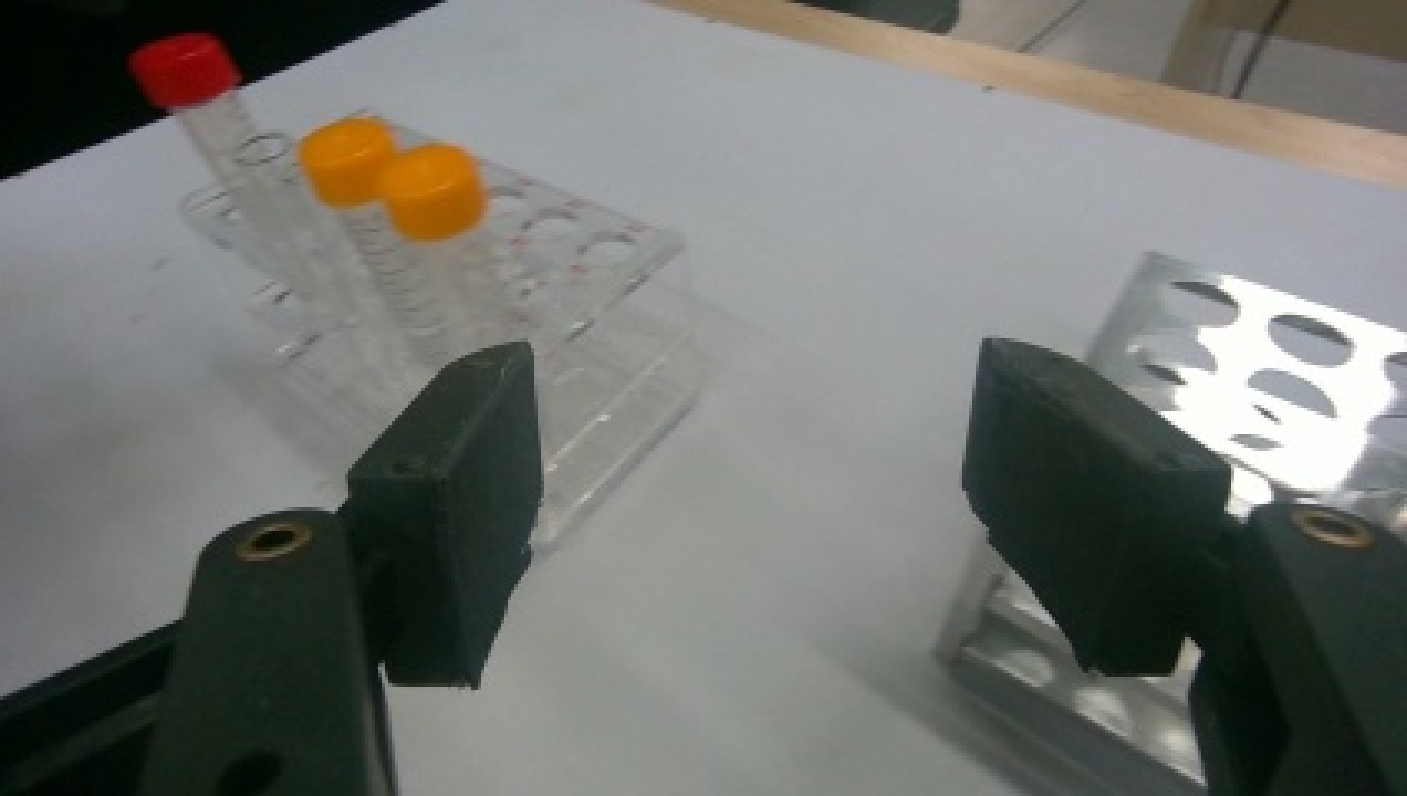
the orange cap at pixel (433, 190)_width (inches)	0.7
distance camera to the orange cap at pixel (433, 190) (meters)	0.145
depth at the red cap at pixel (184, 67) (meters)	0.183
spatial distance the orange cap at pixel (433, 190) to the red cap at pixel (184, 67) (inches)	3.8
